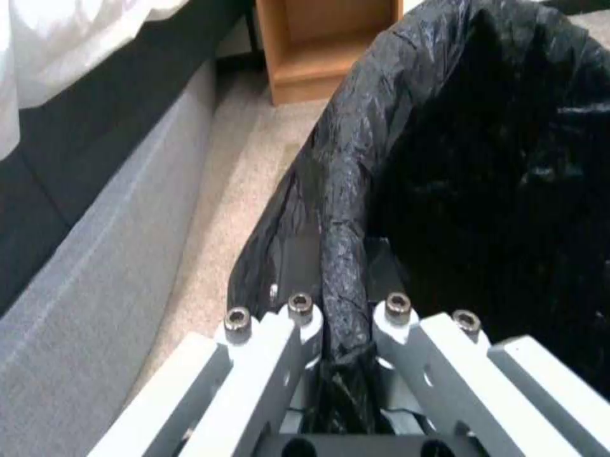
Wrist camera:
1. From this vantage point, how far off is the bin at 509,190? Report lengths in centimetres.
Roughly 18.4 cm
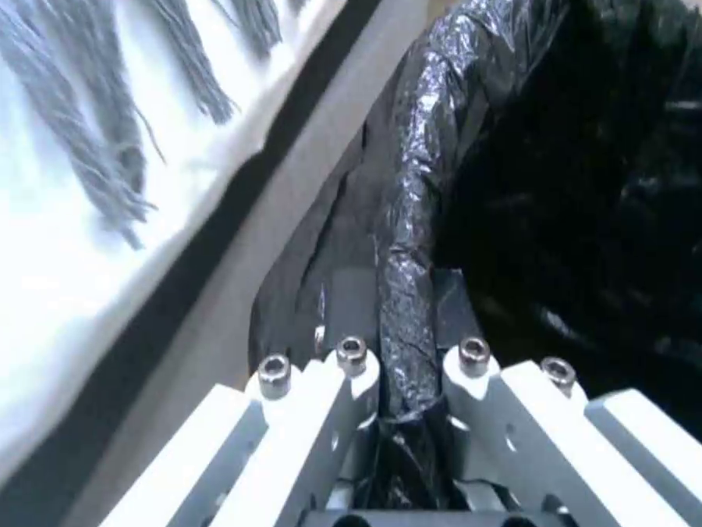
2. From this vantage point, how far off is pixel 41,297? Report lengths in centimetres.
Roughly 21.1 cm
